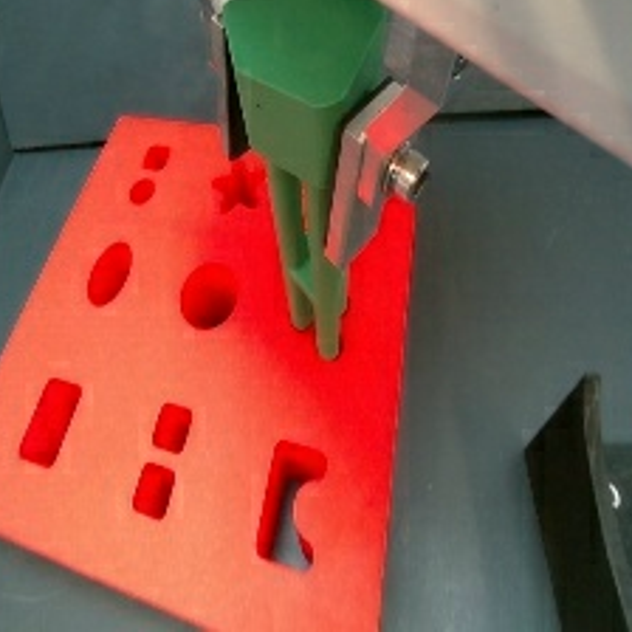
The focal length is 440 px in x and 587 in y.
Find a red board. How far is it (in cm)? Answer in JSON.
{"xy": [83, 334], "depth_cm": 26.4}
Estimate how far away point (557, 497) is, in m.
0.21
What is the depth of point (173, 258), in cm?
27.9
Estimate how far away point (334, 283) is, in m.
0.17
